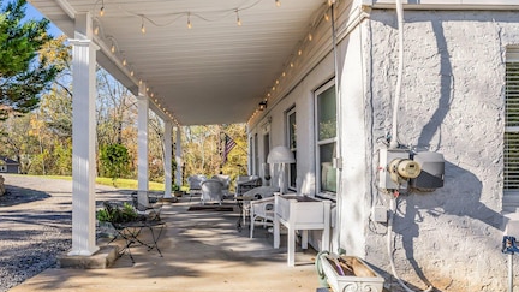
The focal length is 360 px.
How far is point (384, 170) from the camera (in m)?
3.156
